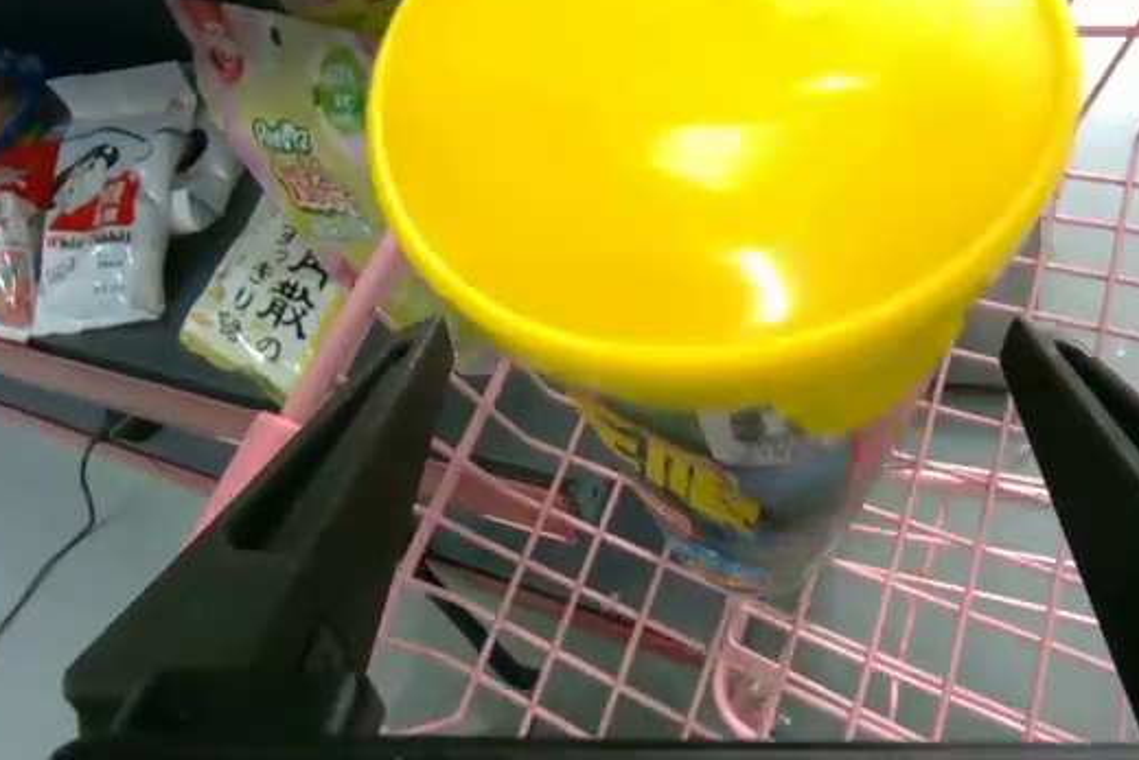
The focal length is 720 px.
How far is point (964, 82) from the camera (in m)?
0.07
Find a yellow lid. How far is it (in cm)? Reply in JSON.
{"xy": [717, 165], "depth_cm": 6.5}
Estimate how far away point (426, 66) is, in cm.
7.5
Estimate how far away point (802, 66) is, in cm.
6.7
